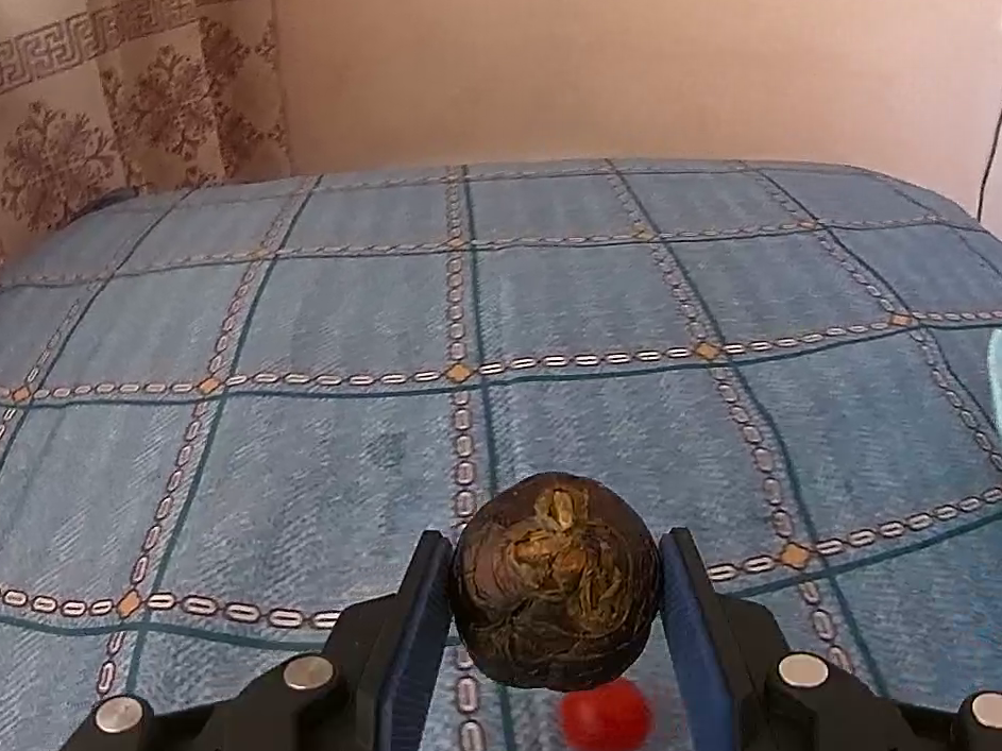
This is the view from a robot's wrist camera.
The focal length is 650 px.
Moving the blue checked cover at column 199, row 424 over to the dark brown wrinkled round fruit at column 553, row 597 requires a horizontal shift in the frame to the right.
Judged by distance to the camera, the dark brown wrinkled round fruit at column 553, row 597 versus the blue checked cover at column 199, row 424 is closer.
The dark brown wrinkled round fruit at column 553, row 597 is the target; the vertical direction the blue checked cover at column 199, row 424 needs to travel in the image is down.
